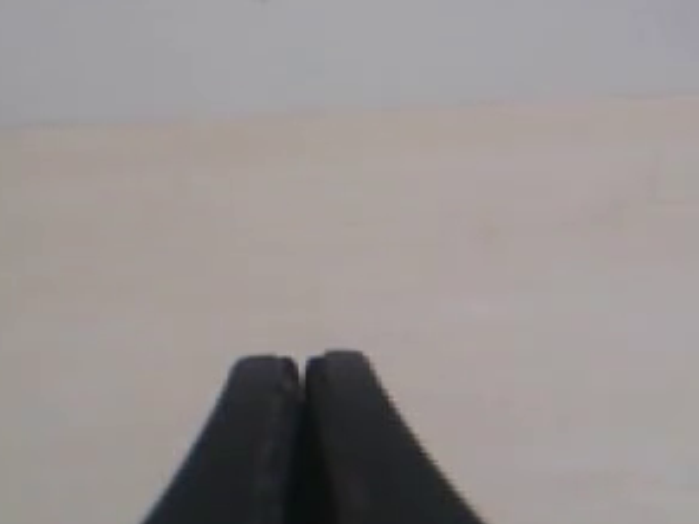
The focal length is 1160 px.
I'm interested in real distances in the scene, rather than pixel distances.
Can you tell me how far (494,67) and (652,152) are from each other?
101mm

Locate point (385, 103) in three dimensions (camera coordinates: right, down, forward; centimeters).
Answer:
(2.1, -9.4, 68.7)

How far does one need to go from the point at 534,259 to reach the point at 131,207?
0.21 metres

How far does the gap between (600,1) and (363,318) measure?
0.777 ft

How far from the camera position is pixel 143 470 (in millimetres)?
502

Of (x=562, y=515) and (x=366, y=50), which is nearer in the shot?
(x=562, y=515)

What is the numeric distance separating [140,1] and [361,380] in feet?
1.78

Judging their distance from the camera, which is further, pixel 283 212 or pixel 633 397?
pixel 283 212

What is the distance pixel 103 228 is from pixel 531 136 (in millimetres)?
253

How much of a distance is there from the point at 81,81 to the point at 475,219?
0.23 m

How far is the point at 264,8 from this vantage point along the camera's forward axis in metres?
0.63

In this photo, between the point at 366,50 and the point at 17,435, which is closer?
the point at 17,435

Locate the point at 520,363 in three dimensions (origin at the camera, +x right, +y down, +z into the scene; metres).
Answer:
(0.078, 0.046, 0.552)

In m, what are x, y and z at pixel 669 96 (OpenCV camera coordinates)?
(0.194, -0.101, 0.716)

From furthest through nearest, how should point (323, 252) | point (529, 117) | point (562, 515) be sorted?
point (529, 117)
point (323, 252)
point (562, 515)

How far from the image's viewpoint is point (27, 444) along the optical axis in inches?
20.10

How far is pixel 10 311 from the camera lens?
56.7 cm

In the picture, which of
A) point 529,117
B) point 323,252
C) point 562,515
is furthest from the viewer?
point 529,117

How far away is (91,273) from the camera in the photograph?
58.7 centimetres

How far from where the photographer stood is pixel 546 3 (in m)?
0.65

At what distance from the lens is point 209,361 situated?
54.7 centimetres

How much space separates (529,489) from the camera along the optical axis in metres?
0.50

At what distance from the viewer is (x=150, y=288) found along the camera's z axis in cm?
58.2
